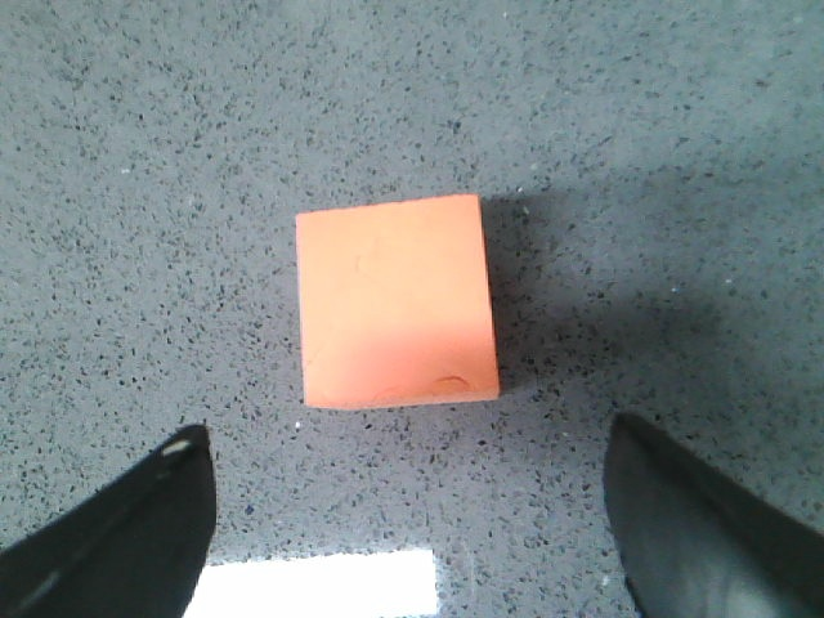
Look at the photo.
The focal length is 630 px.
If I wanted my jaws lined up with the orange cube located at (395,309), how far would I slide sideways?
Answer: Left 7 mm.
How far is it, along the gripper's heading, from the fingertips to the orange cube located at (395,309)?
A. 50 mm B. 84 mm
Answer: B
